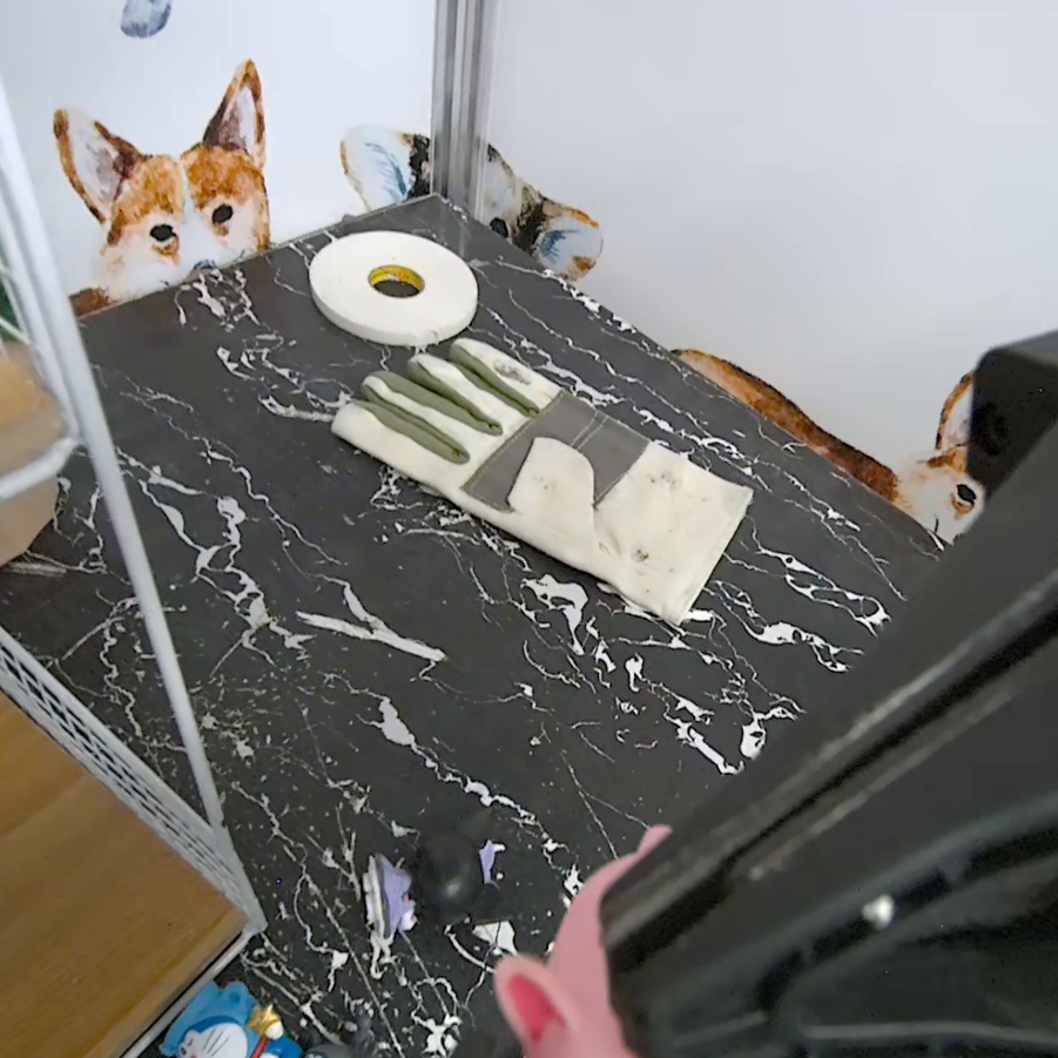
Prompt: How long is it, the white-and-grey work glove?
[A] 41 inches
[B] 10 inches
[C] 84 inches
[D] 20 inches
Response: B

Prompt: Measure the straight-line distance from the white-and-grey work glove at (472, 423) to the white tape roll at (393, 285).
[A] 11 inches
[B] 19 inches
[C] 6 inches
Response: C

